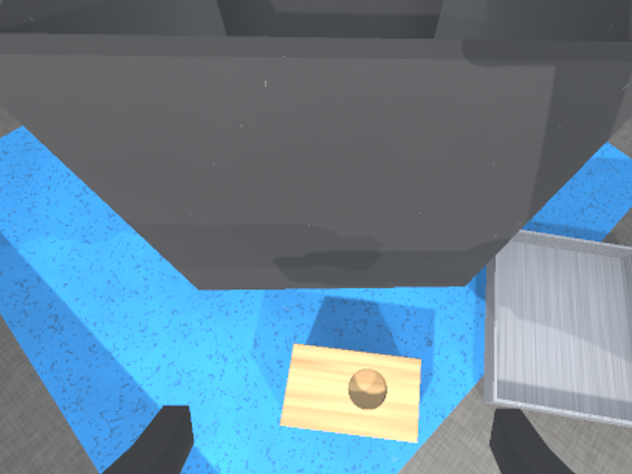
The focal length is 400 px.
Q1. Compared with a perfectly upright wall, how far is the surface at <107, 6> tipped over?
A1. about 0 deg

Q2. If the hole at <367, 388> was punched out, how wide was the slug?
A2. about 0.8 in

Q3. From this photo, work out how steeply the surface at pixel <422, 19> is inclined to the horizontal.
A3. about 90 deg

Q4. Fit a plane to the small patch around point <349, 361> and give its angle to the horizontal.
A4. about 1 deg

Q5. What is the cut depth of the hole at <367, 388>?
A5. about 0.4 in

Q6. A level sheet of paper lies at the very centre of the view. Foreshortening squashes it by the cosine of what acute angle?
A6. about 25 deg

